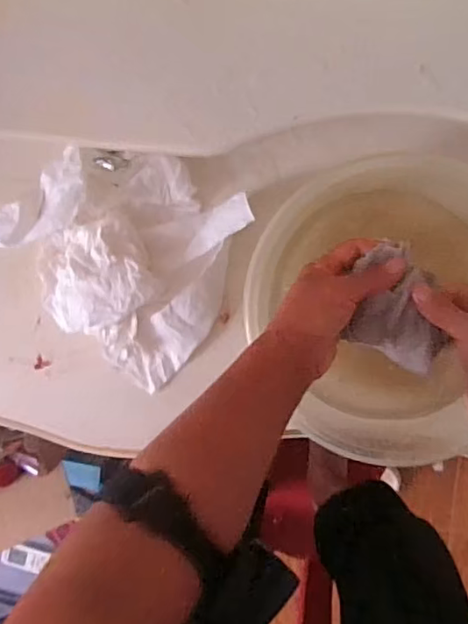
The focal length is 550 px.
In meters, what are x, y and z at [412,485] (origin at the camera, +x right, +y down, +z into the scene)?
(0.404, 0.390, 1.269)

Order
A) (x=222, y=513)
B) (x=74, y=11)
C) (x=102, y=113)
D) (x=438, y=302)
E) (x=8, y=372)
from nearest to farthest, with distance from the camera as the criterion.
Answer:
(x=222, y=513), (x=438, y=302), (x=74, y=11), (x=102, y=113), (x=8, y=372)

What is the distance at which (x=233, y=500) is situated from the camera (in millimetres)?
327

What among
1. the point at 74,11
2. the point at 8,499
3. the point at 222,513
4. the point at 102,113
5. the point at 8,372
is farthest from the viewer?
the point at 8,499

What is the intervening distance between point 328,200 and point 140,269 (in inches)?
6.88

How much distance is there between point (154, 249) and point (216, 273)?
6.6 cm

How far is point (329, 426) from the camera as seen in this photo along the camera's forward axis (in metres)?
0.479

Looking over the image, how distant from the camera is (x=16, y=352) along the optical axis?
1.845ft

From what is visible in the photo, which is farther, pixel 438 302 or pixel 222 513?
pixel 438 302

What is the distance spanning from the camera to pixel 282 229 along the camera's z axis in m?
0.451

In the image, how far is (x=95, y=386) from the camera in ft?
1.907

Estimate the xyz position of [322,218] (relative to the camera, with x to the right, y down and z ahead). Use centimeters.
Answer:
(7.8, -8.3, 48.1)

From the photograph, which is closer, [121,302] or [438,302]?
[438,302]

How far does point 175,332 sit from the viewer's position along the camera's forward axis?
0.523m

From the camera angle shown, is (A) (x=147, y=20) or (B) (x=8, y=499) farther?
(B) (x=8, y=499)

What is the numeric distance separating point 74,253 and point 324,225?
0.232 meters

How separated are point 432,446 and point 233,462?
0.205 meters

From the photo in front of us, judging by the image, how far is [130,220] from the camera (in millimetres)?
515

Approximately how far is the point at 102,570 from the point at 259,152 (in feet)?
1.210

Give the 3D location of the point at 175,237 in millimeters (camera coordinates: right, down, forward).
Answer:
(-55, -72, 525)

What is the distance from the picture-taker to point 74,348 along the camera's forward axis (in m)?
0.567

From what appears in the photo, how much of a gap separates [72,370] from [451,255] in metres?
0.385

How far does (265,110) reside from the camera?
418 millimetres
